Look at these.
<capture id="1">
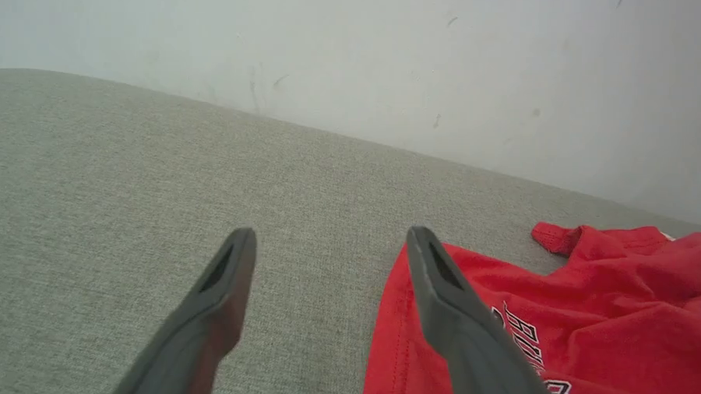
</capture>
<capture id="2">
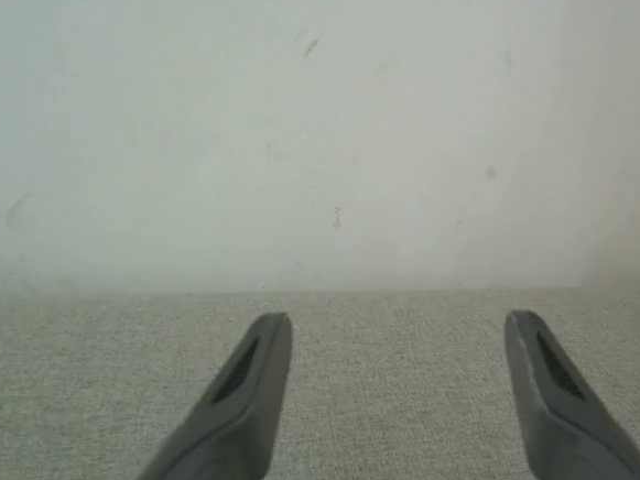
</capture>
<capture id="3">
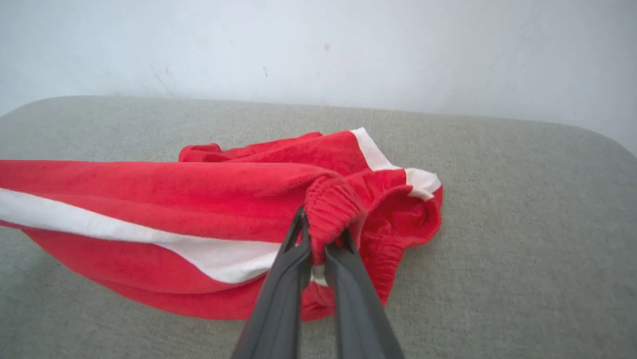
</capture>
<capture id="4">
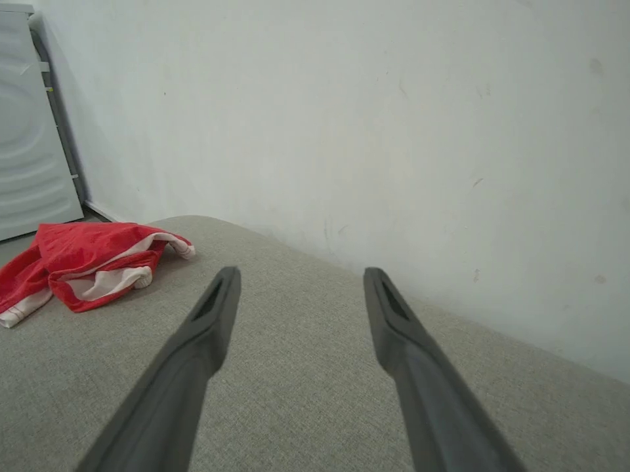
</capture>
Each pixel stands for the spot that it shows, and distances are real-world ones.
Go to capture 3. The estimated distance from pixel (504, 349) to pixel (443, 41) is 15.7in.
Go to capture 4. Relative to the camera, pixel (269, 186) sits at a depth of 26.2in.
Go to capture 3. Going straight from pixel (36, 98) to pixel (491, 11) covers 44.7in.
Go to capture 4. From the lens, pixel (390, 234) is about 20.3in away.
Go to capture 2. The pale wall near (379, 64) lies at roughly 15.3in from the camera.
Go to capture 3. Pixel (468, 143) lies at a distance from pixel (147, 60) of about 24.7in.
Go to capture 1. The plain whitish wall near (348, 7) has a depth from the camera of 18.3in.
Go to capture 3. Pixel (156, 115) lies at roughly 15.1in from the camera.
